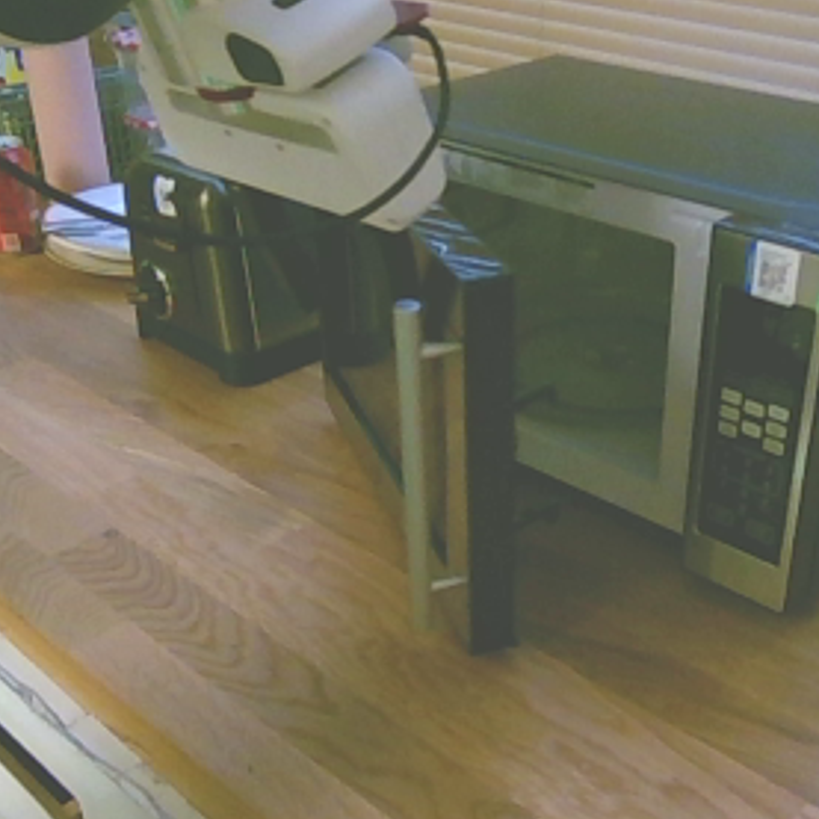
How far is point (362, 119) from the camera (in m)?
0.517
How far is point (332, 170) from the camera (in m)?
0.559
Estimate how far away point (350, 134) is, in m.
0.518
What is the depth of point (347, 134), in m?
0.519
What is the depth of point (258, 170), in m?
0.610
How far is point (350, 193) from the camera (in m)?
0.562
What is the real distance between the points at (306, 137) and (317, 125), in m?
0.014
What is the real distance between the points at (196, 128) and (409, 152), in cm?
15.7
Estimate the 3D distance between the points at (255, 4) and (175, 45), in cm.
4.6
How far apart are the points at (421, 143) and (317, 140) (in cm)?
5.2
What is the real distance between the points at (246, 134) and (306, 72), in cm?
10.6
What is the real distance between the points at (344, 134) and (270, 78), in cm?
4.0
